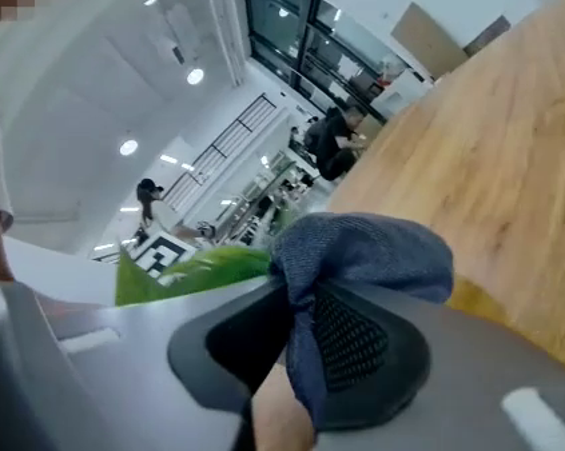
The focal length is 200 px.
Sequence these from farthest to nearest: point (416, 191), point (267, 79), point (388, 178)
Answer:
1. point (267, 79)
2. point (388, 178)
3. point (416, 191)

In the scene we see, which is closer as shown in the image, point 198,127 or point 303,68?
point 303,68

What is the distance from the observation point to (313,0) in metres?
2.129

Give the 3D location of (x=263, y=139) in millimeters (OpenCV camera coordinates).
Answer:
(-693, -2901, 6471)

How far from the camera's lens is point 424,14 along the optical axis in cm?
115.4

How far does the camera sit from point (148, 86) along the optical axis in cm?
422.9

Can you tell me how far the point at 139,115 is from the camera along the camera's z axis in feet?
15.647

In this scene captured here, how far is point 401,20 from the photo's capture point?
4.671 feet

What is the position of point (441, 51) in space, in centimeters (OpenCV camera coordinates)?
(192.9, -203.3, 140.0)

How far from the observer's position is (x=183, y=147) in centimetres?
637.5

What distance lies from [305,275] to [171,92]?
7.151 m

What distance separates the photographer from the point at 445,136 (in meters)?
0.279

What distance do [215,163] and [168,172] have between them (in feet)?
5.733

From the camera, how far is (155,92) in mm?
4564

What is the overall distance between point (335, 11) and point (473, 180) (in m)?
4.193

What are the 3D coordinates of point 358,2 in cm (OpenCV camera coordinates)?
(96.6, -297.7, 154.8)

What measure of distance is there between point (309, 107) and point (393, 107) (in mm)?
3484

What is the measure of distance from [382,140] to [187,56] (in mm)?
6267

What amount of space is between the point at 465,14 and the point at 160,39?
18.940 feet

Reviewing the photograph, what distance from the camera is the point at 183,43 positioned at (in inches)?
145.42

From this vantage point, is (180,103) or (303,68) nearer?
(303,68)

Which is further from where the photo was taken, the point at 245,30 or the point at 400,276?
the point at 245,30

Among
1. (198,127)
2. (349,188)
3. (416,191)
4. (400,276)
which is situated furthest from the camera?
(198,127)
